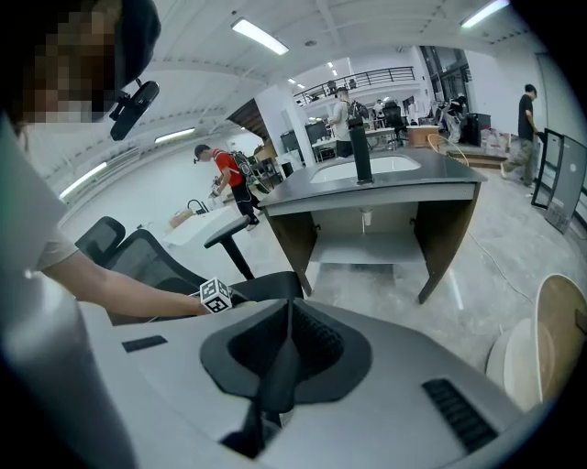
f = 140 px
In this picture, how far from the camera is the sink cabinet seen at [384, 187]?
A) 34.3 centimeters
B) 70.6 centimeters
A
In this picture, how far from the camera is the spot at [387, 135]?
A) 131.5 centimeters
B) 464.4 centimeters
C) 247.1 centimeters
C
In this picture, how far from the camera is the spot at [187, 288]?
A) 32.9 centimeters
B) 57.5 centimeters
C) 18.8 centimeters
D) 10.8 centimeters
B
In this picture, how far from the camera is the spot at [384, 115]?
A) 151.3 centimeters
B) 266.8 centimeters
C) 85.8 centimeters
B
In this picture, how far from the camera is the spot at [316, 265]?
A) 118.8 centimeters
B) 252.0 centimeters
A
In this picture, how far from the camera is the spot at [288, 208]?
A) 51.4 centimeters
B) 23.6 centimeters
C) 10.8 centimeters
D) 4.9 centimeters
A
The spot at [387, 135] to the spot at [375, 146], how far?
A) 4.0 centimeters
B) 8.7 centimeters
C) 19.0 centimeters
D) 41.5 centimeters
D
